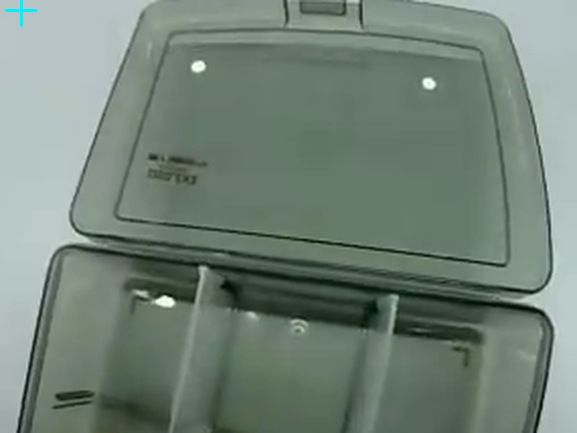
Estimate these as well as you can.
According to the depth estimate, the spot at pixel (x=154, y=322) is 16.0 cm from the camera.
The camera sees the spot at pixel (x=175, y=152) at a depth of 15.3 cm.
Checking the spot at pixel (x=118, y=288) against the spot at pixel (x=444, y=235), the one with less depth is the spot at pixel (x=444, y=235).
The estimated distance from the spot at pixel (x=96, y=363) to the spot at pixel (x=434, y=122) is 16.0 cm.
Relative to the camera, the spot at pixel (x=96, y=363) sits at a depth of 14.8 cm.
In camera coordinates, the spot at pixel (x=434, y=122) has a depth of 15.3 cm.
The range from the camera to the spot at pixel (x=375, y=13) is 16.4 cm.
